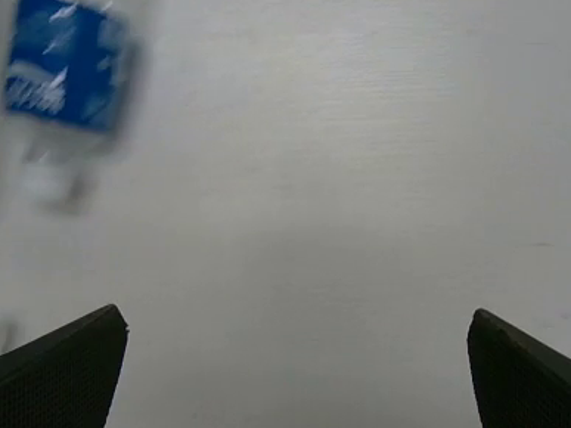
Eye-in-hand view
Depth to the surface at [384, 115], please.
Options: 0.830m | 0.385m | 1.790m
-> 0.385m
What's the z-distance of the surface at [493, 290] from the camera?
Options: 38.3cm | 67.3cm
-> 38.3cm
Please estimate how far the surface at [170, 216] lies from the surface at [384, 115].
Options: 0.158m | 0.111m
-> 0.158m
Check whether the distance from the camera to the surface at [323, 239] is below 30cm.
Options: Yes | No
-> No
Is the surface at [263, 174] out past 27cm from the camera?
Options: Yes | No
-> Yes
